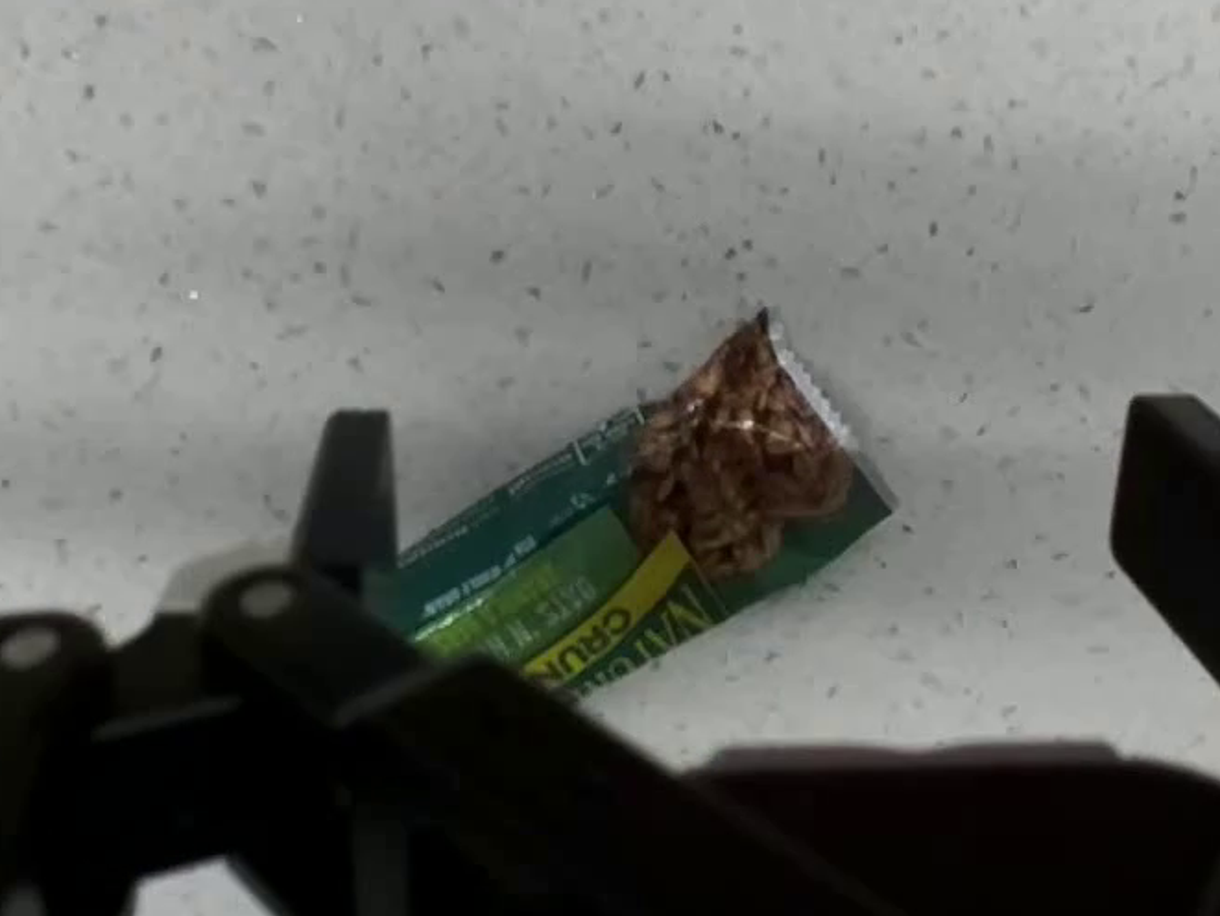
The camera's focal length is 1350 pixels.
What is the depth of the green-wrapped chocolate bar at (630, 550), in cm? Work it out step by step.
True size ≈ 4.0 cm
Edge pixels: (562, 448), (688, 637)
Apparent size = √((688 − 562)² + (637 − 448)²) = 227 px
Depth = focal length × true size ÷ apparent size = 1350 × 4.0 ÷ 227 = 23.8 cm
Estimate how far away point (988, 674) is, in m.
0.283
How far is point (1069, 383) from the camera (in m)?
0.263
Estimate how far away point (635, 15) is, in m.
0.230
